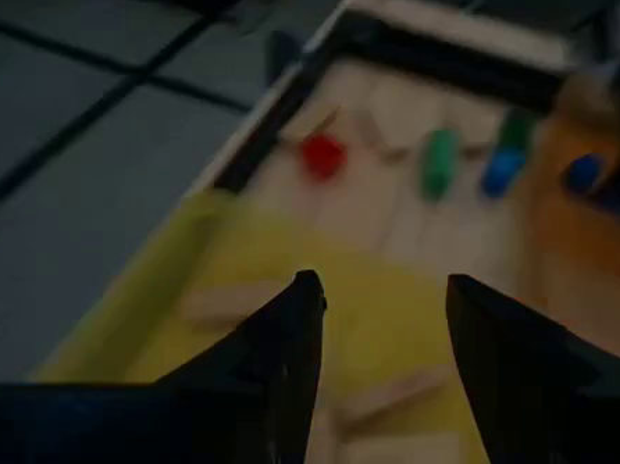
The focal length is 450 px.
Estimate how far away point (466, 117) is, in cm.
48.4
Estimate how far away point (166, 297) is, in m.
0.31
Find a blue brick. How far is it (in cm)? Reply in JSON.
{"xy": [502, 174], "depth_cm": 40.7}
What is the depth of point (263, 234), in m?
0.37
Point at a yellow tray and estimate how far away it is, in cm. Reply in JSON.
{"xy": [181, 264], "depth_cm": 31.5}
